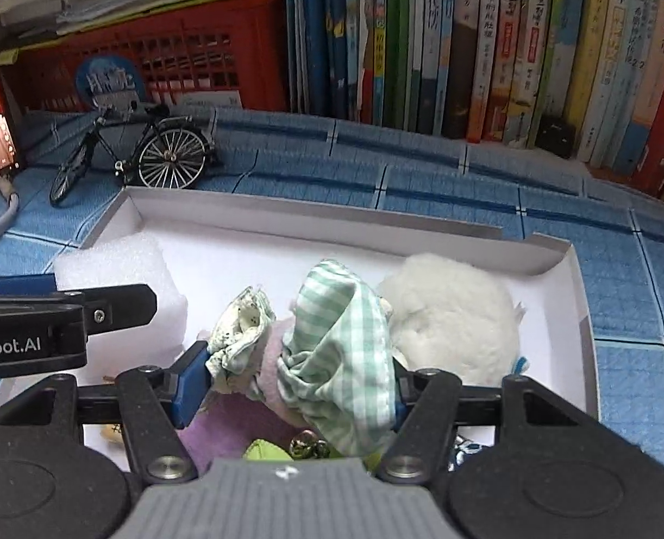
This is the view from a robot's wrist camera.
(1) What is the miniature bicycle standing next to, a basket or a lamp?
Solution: A red basket
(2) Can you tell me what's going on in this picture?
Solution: A black gripper holds a soft item with green checked fabric over a white box of plush things, on a blue cloth with a row of books behind.
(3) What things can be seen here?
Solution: Books, a red basket, a model bicycle, a white box, white foam, a fluffy white plush, checked fabric, a black gripper
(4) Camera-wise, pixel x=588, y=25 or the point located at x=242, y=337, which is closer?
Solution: The point located at x=242, y=337
